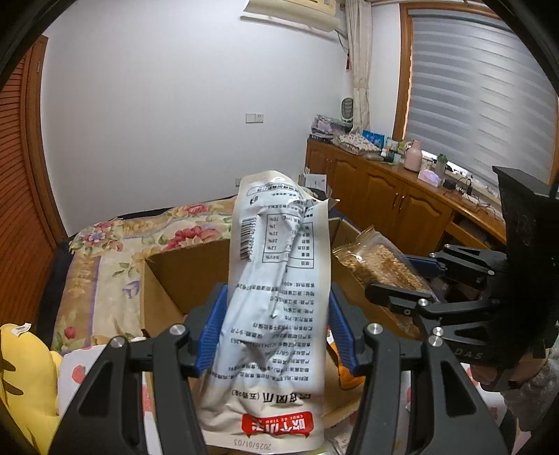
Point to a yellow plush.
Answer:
(25, 382)

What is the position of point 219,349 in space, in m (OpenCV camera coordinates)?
(-0.027, 0.054, 0.087)

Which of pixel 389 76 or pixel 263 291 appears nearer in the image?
pixel 263 291

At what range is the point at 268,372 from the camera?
0.087m

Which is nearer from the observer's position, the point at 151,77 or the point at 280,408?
the point at 280,408

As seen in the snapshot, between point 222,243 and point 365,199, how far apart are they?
154.8cm

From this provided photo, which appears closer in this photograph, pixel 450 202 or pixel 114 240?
pixel 114 240

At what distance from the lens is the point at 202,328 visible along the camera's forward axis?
0.077m

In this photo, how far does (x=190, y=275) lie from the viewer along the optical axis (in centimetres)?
26.3

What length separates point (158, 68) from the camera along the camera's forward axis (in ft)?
3.536

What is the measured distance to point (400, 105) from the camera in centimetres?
137.2

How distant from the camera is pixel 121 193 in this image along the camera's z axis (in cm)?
146.0

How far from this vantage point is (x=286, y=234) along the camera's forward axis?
0.372ft

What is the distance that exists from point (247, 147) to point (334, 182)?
0.845 meters

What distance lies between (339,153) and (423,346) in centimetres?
186.2

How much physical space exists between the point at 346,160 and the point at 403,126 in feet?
2.085

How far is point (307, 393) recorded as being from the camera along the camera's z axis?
3.25 inches

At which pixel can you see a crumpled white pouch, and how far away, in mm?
(276, 287), 102 mm

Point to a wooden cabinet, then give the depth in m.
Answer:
(395, 200), 1.312 m

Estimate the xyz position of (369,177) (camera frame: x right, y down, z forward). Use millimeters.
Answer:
(701, -410, 1487)
